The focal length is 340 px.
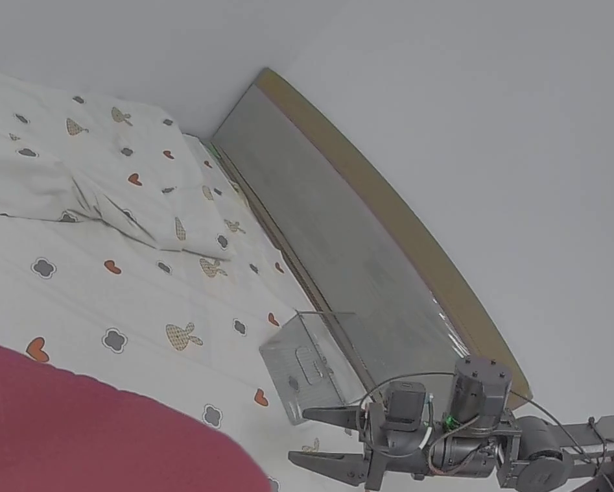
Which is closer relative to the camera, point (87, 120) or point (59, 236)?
point (59, 236)

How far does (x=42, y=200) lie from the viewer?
53.4 cm

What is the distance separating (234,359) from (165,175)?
22.10 inches

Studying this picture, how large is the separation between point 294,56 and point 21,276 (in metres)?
1.40

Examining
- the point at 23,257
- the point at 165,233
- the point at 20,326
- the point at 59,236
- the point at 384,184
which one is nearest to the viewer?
the point at 20,326

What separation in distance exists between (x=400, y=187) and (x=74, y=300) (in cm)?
107.9

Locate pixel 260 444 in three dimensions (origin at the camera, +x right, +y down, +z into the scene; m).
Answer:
(-0.074, 0.391, 0.600)

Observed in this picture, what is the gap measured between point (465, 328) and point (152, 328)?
2.837 feet

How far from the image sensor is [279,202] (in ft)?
4.26

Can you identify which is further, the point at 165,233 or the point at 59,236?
the point at 165,233

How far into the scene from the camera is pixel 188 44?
1061mm

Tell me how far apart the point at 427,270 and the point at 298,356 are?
531mm

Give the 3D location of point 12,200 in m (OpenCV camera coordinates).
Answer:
(-0.552, -0.108, 0.484)

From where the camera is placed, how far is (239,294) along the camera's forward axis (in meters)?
0.88

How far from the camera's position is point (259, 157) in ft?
4.45

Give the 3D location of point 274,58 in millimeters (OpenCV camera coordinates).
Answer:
(-98, -799, 1369)

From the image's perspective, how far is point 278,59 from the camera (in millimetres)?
1386

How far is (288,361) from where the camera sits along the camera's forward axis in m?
0.74

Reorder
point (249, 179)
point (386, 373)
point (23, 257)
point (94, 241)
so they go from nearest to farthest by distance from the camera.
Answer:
point (23, 257) → point (94, 241) → point (386, 373) → point (249, 179)

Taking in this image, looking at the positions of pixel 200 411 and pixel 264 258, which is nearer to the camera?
pixel 200 411

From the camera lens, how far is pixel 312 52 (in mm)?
1422

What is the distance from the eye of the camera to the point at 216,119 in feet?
4.73

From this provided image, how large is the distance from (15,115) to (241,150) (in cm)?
91.1
